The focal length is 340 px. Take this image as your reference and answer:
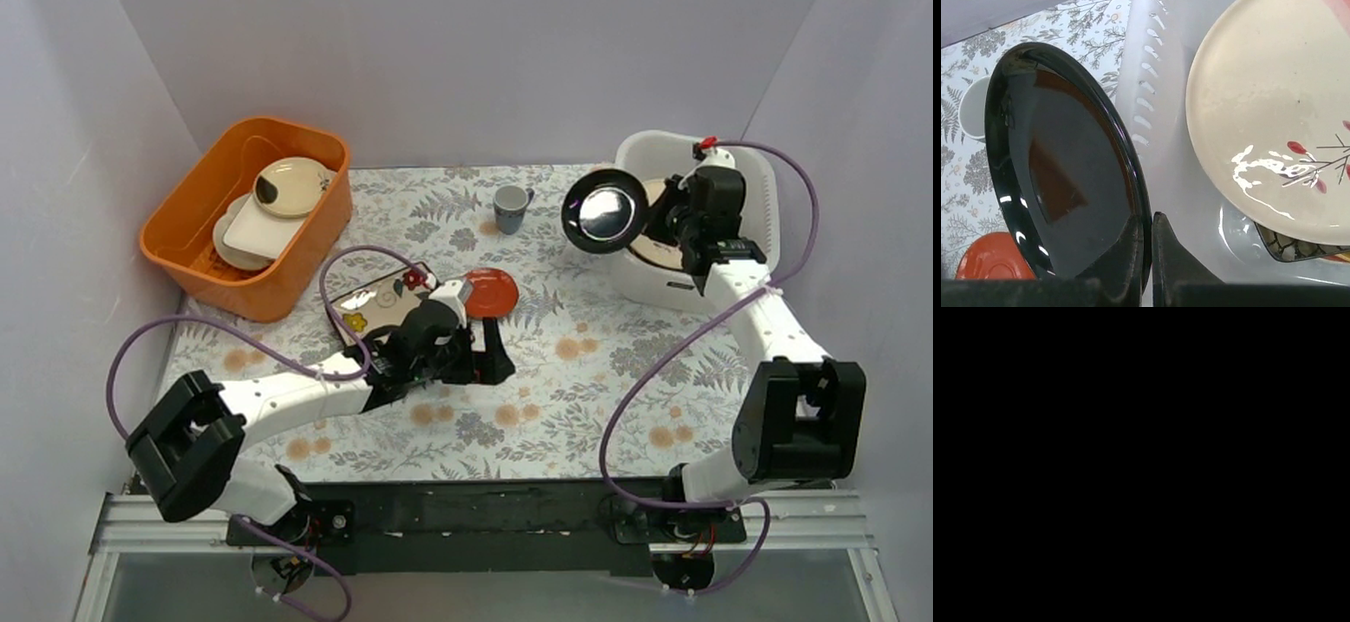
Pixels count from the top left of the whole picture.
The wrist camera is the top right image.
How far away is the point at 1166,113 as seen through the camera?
247 mm

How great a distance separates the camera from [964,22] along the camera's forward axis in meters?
0.50

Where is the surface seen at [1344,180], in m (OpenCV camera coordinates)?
(0.138, 0.019, 0.230)

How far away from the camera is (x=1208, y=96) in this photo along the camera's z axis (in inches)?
10.62

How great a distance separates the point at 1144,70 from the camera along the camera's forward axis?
222 mm

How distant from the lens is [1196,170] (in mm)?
300

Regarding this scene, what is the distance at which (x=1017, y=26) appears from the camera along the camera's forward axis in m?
0.49

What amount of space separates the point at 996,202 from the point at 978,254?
0.228 ft

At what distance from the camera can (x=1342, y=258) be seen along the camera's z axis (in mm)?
235

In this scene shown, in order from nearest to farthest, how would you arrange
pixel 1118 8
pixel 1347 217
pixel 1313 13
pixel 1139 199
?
pixel 1139 199 < pixel 1347 217 < pixel 1313 13 < pixel 1118 8

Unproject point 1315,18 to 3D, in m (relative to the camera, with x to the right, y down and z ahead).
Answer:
(0.127, -0.101, 0.258)

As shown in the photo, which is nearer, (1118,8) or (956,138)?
(1118,8)

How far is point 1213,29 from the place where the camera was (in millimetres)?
274

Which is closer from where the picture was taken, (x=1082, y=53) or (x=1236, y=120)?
(x=1236, y=120)

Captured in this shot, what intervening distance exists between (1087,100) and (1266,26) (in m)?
0.18

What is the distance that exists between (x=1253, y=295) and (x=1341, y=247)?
0.768 feet

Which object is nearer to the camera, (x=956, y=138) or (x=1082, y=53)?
(x=1082, y=53)

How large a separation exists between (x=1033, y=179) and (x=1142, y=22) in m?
0.12

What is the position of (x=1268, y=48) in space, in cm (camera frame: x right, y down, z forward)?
(9.5, -8.0, 26.4)

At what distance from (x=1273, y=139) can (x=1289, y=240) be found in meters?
0.07

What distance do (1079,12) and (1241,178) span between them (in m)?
0.32

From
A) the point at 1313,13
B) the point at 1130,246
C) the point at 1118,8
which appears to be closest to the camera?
the point at 1130,246

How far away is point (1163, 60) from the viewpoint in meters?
0.24
